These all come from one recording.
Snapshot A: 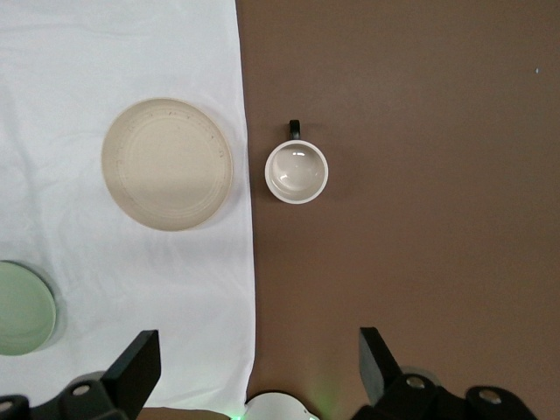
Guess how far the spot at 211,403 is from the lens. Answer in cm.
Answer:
69.3 cm
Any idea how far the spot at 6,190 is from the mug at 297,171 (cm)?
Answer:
52.9 cm
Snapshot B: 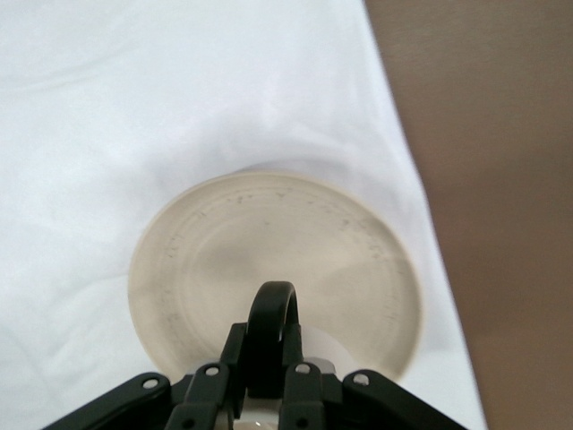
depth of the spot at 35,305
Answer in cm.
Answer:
32.1 cm
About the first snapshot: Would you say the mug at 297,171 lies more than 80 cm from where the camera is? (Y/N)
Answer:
N
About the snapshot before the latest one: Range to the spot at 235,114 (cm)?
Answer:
56.9 cm
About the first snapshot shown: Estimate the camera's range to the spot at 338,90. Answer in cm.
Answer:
55.8 cm
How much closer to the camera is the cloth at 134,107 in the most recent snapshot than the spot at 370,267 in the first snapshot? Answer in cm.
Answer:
36.9 cm
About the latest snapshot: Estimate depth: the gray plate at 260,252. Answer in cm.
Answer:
27.1 cm
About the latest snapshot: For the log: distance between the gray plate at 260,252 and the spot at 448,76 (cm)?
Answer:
18.0 cm
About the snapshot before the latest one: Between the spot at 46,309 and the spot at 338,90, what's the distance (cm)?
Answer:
68.1 cm
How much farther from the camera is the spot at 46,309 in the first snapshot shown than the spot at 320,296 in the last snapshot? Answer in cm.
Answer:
37.6 cm
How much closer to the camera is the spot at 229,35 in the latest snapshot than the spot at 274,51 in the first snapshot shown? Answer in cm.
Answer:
31.8 cm
